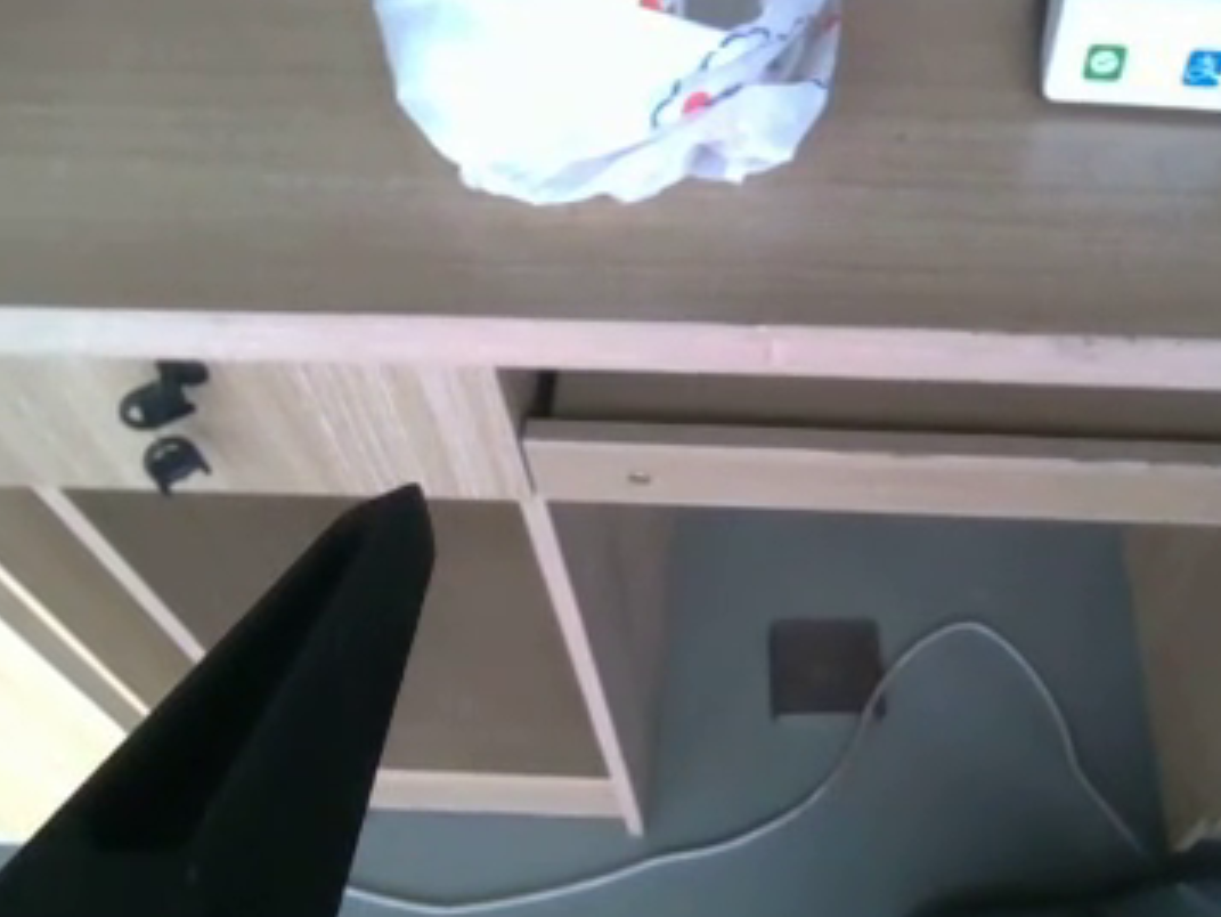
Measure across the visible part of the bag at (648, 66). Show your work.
True span ≈ 19.5 cm
Edges: (388, 66), (836, 66)
Apparent span = 836 - 388 = 448 px
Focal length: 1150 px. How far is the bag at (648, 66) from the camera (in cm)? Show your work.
Distance = focal length · true span / apparent span = 1150 · 19.5 / 448 = 50.1 cm
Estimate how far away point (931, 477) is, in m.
0.57
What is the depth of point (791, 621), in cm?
121.8
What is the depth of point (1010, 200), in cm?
50.9
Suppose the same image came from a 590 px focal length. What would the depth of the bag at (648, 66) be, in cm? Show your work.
Distance = focal length · true span / apparent span = 590 · 19.5 / 448 = 25.7 cm
